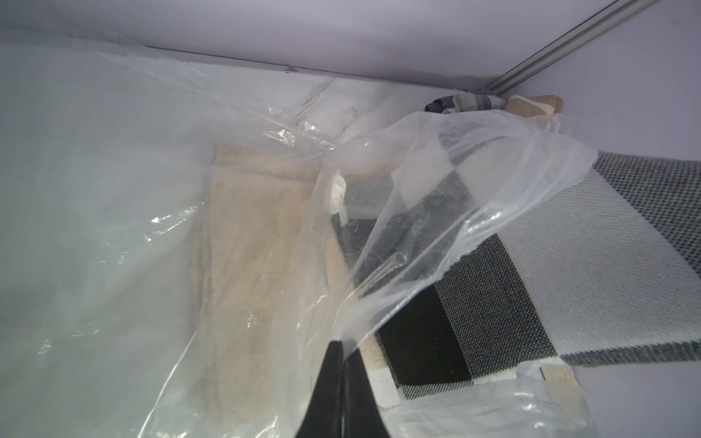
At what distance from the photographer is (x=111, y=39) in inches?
9.31

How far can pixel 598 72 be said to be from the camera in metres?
0.506

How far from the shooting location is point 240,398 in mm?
235

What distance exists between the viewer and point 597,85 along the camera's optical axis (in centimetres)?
51.4

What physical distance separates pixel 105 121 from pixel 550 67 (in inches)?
30.23

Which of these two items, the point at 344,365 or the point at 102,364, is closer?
the point at 344,365

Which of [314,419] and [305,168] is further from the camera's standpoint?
[305,168]

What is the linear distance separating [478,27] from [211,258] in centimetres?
46.5

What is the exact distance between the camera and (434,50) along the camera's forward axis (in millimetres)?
395

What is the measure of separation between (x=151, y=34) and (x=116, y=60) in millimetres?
49

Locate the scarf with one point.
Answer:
(569, 266)

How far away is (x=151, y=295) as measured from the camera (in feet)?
0.713

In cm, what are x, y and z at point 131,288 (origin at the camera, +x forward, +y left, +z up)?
(21.2, 18.6, -5.9)

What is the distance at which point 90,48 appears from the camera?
223 millimetres

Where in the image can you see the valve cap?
[336,193]

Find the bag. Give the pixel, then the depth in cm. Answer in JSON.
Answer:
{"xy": [114, 189], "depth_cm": 21.5}

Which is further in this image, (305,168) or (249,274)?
(305,168)

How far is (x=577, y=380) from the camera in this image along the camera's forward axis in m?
0.587

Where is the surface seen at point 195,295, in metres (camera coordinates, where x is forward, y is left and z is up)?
(0.233, 0.144, -0.071)

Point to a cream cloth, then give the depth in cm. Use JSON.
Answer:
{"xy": [246, 266], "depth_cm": 25.8}

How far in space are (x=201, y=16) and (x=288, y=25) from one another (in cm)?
9.0
